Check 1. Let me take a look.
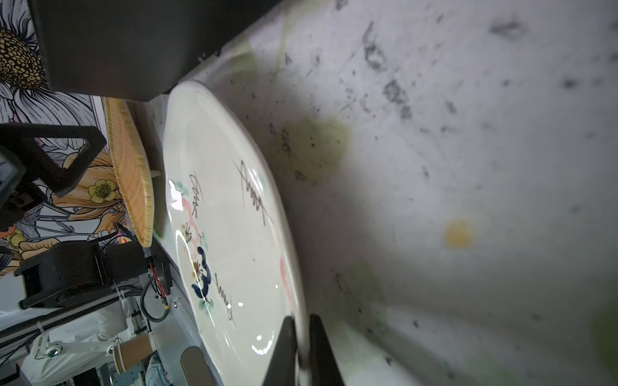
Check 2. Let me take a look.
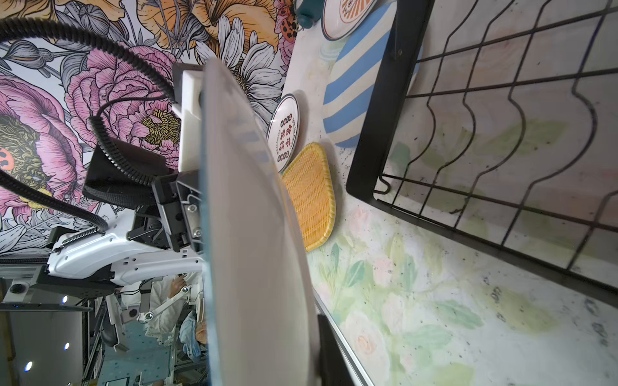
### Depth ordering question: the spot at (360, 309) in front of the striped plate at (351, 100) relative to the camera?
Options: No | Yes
Yes

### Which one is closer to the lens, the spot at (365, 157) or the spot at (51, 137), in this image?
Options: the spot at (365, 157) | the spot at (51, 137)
the spot at (365, 157)

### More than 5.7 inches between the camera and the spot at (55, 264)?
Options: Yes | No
Yes

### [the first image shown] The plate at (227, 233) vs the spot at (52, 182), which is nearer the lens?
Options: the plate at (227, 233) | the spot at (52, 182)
the plate at (227, 233)

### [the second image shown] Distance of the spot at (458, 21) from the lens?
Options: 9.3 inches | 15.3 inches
9.3 inches

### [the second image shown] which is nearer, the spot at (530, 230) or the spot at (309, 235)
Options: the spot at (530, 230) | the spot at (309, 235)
the spot at (530, 230)

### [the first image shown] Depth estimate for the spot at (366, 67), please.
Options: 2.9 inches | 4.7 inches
2.9 inches

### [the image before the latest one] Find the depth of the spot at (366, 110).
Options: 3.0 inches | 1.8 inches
3.0 inches

